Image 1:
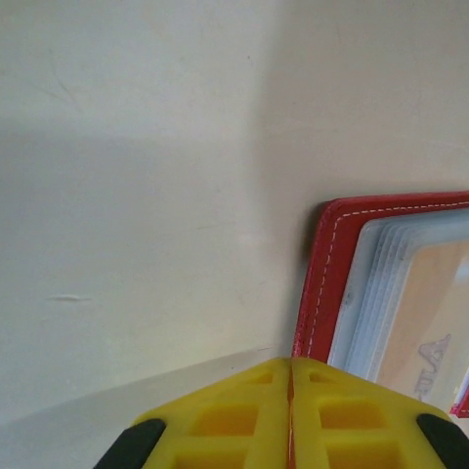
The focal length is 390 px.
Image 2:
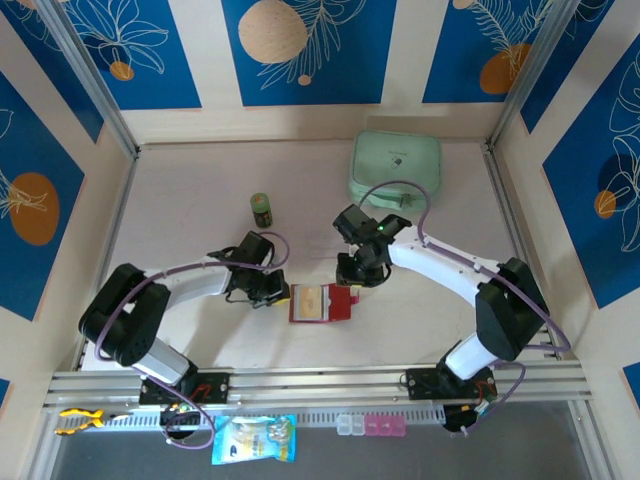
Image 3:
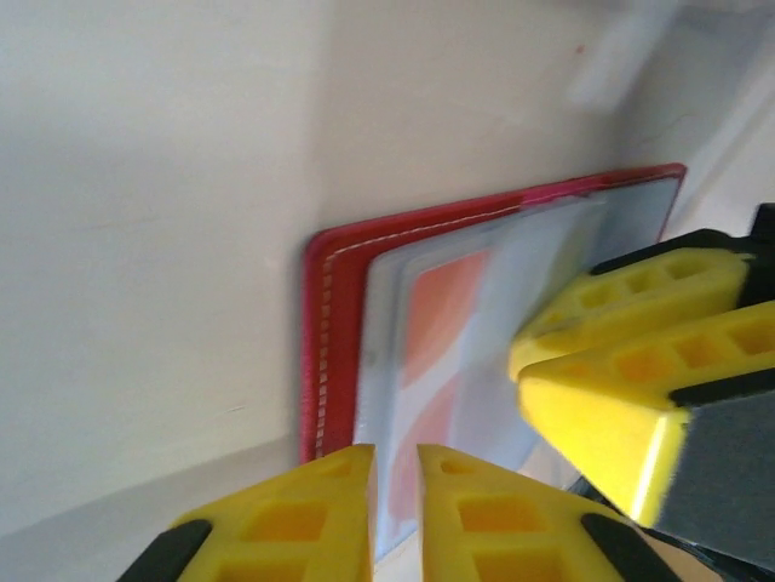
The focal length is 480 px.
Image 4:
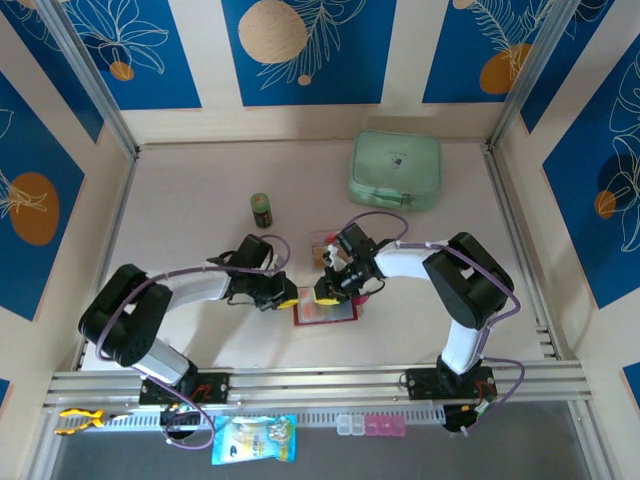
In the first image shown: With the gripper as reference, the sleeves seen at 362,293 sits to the right.
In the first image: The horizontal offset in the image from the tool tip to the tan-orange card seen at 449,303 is 5 centimetres right.
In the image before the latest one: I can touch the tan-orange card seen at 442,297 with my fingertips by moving 1 centimetre right, 2 centimetres up and 3 centimetres forward.
